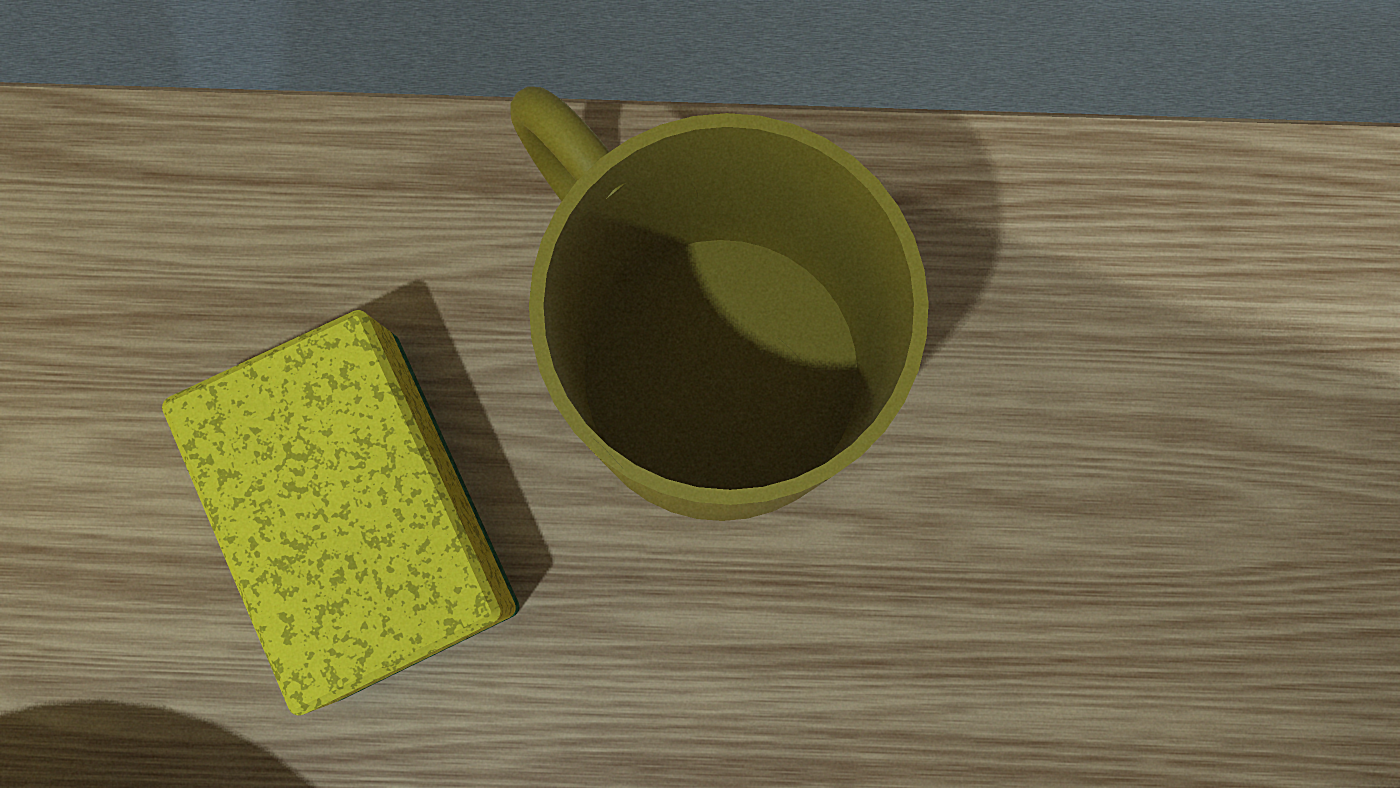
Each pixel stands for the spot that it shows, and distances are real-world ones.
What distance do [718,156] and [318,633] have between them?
151 millimetres

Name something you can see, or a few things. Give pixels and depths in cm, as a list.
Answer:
- sponge [339, 510]: 29.6 cm

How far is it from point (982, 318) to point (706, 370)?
0.263 ft

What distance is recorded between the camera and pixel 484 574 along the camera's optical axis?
29.5cm

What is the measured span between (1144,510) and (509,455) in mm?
178

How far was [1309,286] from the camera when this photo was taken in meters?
0.34

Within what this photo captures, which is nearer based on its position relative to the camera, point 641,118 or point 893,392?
point 893,392

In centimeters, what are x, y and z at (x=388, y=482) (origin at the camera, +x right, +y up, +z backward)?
(-7.8, -2.2, -29.7)

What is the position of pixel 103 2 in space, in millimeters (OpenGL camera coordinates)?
(-505, 331, -1005)

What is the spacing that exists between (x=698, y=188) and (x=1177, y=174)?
0.491ft

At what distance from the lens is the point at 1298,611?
32.6 cm

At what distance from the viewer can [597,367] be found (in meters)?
0.33

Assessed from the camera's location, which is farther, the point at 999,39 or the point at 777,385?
the point at 999,39

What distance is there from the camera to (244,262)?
1.116 ft

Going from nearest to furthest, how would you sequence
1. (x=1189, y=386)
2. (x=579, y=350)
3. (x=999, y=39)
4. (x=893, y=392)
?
1. (x=893, y=392)
2. (x=579, y=350)
3. (x=1189, y=386)
4. (x=999, y=39)

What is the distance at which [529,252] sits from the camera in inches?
13.41

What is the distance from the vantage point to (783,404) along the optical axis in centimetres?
33.0

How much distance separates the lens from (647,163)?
0.26 meters
